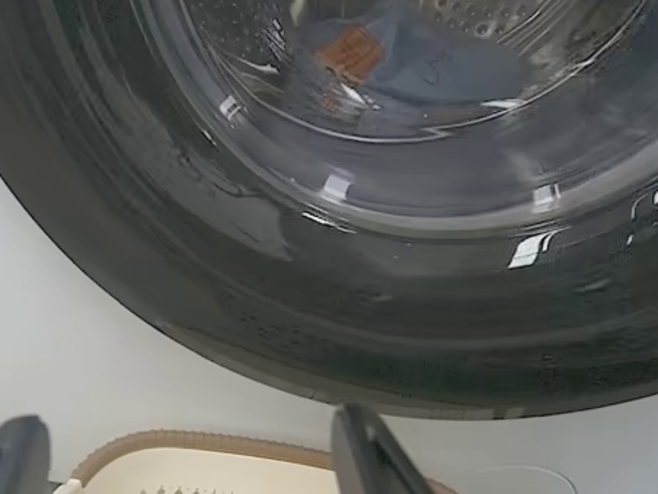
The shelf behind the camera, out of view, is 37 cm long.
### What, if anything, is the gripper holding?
Nothing that can be seen

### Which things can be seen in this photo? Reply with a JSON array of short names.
["washing machine", "round glass door", "metal drum", "blue-grey fabric", "orange patch", "beige basket", "gripper fingers"]

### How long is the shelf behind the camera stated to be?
37 cm

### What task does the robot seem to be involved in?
It seems to be doing laundry.

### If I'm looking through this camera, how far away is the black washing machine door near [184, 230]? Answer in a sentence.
The black washing machine door near [184, 230] sits 36.3 cm from the camera.

